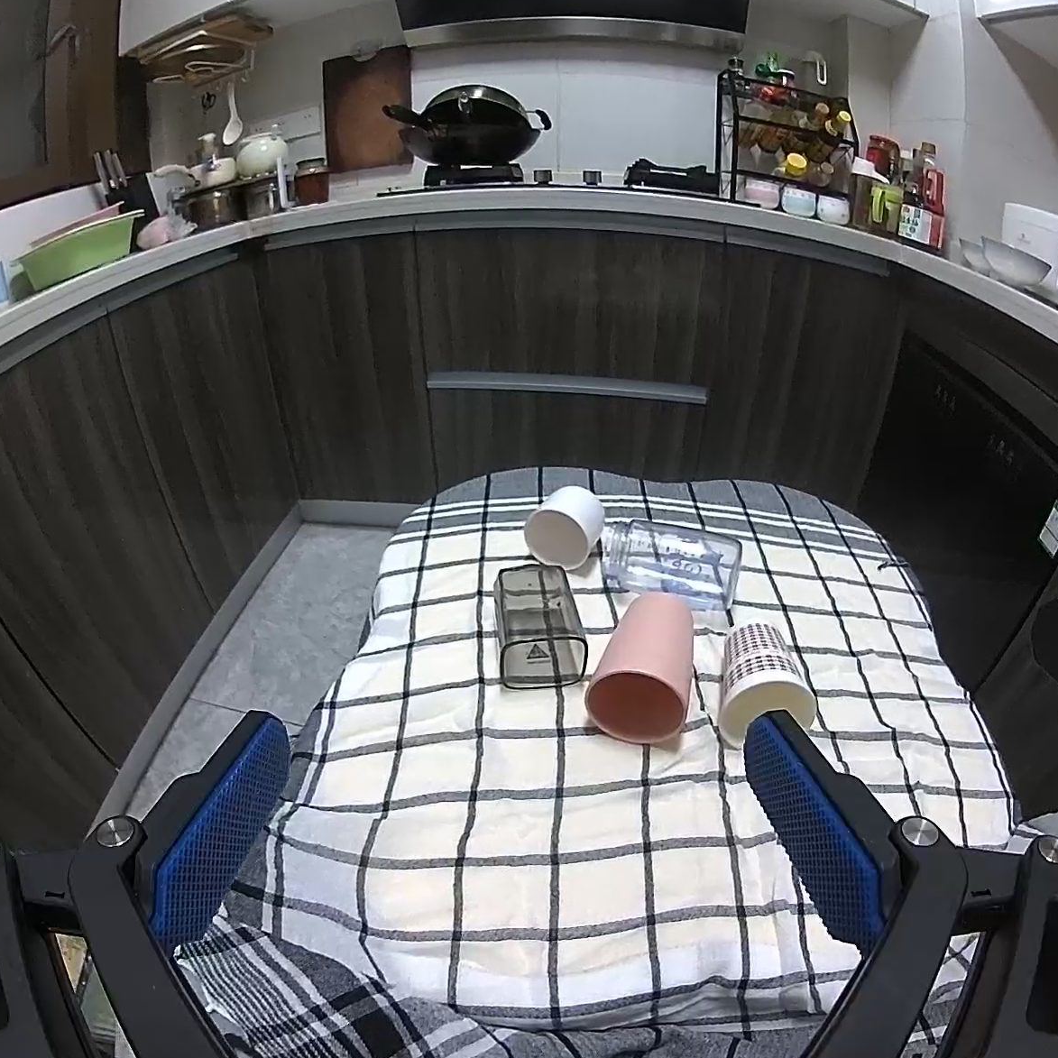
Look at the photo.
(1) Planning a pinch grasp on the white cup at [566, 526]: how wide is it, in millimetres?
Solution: 85 mm wide.
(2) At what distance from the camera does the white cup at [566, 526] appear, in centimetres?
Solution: The white cup at [566, 526] sits about 51.0 cm away.
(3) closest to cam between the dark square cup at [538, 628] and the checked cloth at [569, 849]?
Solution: It looks like the checked cloth is nearer.
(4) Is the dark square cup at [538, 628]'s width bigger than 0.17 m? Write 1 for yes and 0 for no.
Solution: 0
